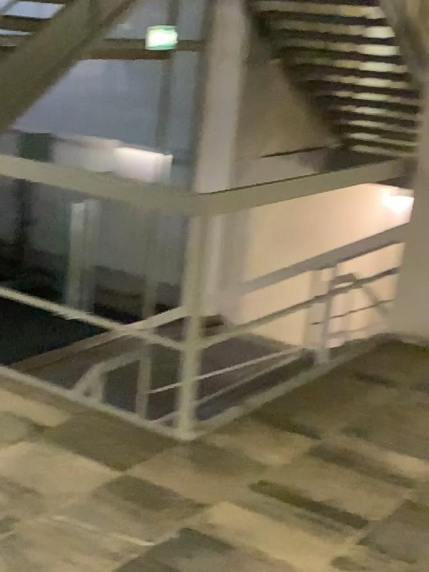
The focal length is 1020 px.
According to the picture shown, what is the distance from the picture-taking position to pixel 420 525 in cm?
323

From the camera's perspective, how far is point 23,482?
3.21 m

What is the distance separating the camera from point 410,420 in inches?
163

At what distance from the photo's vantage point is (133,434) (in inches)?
146

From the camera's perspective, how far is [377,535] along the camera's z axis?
3.14m

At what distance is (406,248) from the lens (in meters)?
4.99

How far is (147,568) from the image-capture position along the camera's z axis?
280 cm

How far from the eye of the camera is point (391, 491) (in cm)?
346
